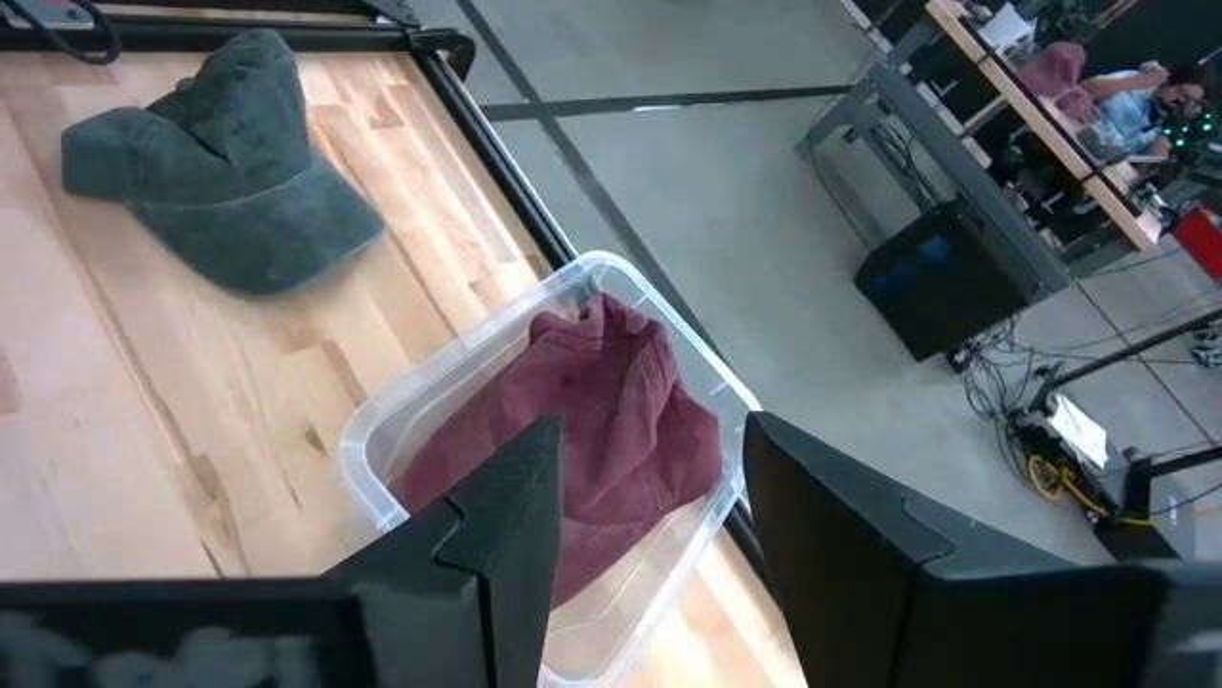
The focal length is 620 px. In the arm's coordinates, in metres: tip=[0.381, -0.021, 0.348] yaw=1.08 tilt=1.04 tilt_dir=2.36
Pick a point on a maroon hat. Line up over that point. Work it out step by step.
Maroon hat: pixel (592, 373)
Spot straight below the gripper: (359, 675)
Error right in the picture ≈ 0.092 m
Error up in the picture ≈ 0.170 m
Picture right, in the arm's axes = (cos(yaw), sin(yaw)) = (cos(1.08), sin(1.08)) = (0.471, 0.882)
Picture up, in the arm's axes = (-sin(yaw), cos(yaw)) = (-0.882, 0.471)
Move = error right × picture right + error up × picture up = 0.092 × (0.471, 0.882) + 0.170 × (-0.882, 0.471) = (-0.107, 0.161) m
New position = tip + move = (0.381, -0.021) + (-0.107, 0.161) = (0.274, 0.140) m
Distance to move = √((-0.107)² + 0.161²) = 0.193 m
Lined up already (within 0.02 m)? 0.193 ≥ 0.02, so no
